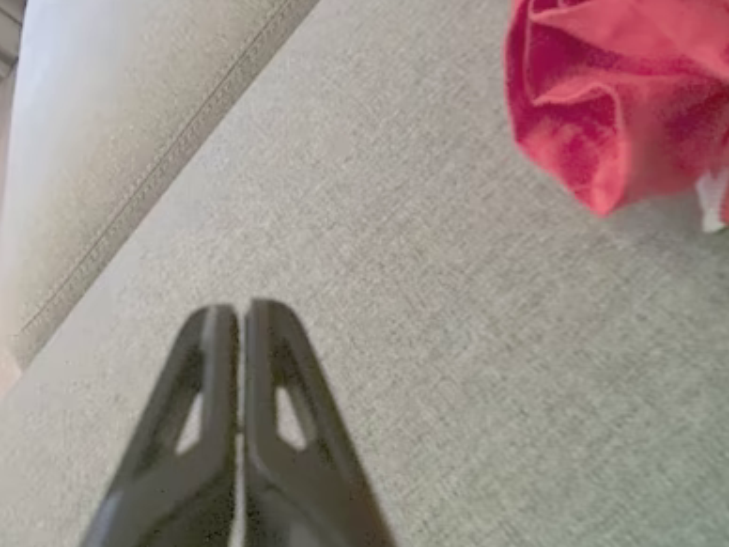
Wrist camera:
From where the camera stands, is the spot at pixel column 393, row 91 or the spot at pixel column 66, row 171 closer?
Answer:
The spot at pixel column 393, row 91.
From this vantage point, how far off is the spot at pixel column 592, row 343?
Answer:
187 mm.
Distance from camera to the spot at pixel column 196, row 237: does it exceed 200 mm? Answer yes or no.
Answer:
Yes.
